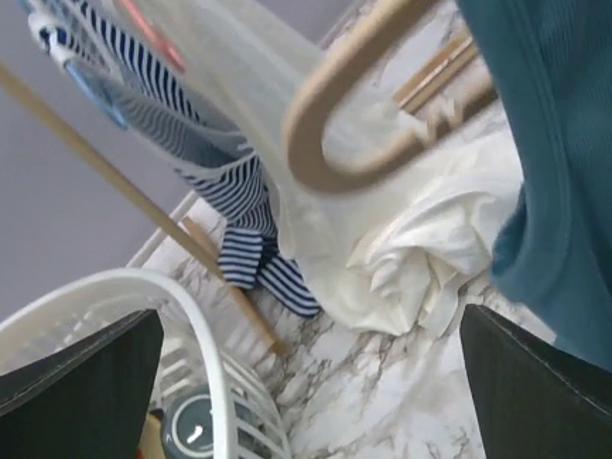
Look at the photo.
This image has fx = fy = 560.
### Quick one: depth of the spot at <3, 3>?
The distance from the camera to the spot at <3, 3> is 61 centimeters.

### camera to the spot at <119, 417> distance pls
The spot at <119, 417> has a depth from the camera of 12 centimeters.

### Now determine: the spot at <205, 277> or the spot at <536, 373>, which is farther from the camera?
Seen from the camera, of the spot at <205, 277> and the spot at <536, 373> the further one is the spot at <205, 277>.

### Give the depth of the spot at <549, 271> relative to the camera.
Along the camera's viewing axis, the spot at <549, 271> is 25 centimeters out.

### Range to the spot at <540, 442>?
The distance between the camera and the spot at <540, 442> comes out to 9 centimeters.

### How far from the camera would you say the spot at <256, 441> is?
The distance between the camera and the spot at <256, 441> comes out to 44 centimeters.

### Estimate, in the real 3D scene, the distance from the spot at <119, 417> to the spot at <549, 271>.
Between the spot at <119, 417> and the spot at <549, 271>, the distance is 20 centimeters.

### In the actual world, the spot at <536, 373> is how far from the spot at <205, 277>?
From the spot at <536, 373> to the spot at <205, 277> it is 65 centimeters.

